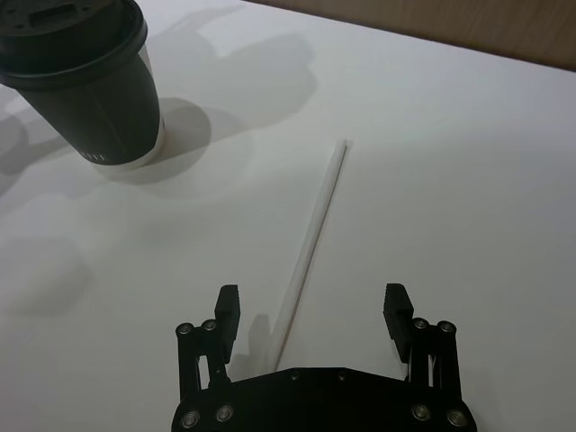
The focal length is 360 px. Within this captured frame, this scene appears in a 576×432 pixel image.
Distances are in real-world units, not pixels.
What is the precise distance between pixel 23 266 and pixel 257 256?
15.1 centimetres

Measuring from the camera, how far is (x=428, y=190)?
0.258 m

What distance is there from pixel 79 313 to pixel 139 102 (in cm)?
13.5

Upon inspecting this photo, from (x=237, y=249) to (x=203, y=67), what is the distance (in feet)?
0.645

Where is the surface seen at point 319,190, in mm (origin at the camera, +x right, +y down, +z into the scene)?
(21, -19, 258)

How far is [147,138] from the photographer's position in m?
0.250

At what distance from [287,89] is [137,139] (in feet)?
0.462

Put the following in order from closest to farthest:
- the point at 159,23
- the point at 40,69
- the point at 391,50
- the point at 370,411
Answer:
the point at 370,411 < the point at 40,69 < the point at 391,50 < the point at 159,23

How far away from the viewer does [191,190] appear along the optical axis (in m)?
0.258

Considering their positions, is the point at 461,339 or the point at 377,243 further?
the point at 377,243

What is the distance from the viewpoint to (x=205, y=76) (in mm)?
327

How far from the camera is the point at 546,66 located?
33.6 centimetres

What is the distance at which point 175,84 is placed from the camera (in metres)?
0.321

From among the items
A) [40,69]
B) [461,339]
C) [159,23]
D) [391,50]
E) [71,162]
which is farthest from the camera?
[159,23]

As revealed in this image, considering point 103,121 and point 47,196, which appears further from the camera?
point 47,196

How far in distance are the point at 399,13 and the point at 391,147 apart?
16.4 centimetres

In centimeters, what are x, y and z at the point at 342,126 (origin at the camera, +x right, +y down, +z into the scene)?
(4.4, -7.4, 29.3)

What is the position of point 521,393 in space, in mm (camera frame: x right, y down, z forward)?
(125, 96, 188)

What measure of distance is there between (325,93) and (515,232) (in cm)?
18.8

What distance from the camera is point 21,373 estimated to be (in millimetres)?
192

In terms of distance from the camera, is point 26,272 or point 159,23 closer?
point 26,272

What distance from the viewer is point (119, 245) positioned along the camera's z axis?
23.4 centimetres

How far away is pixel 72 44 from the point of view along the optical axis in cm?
17.9
